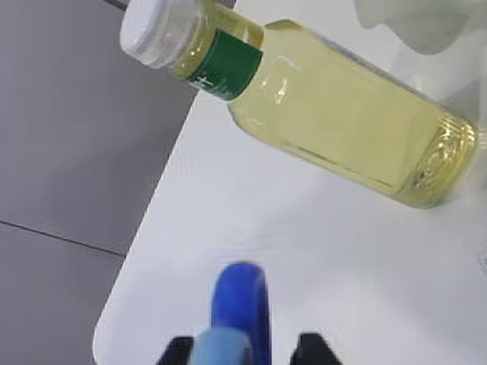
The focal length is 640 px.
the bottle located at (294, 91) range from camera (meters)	0.322
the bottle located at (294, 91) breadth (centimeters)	5.8
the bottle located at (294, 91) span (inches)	8.2
